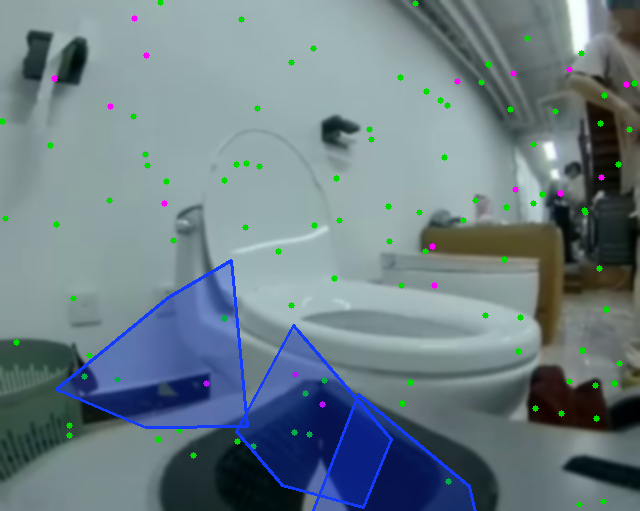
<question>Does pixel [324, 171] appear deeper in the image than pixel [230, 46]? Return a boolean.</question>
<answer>true</answer>
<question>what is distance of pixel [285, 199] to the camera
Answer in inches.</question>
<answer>around 27 inches</answer>
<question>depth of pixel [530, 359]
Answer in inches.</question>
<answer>around 10 inches</answer>
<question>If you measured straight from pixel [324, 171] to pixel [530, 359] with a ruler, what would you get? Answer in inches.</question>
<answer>around 44 inches</answer>
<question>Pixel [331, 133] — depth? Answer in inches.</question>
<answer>around 47 inches</answer>
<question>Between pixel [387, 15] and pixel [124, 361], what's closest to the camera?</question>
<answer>pixel [124, 361]</answer>
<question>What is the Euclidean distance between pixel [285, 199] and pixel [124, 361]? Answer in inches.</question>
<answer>around 27 inches</answer>
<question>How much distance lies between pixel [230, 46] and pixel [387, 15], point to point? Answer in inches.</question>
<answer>around 59 inches</answer>
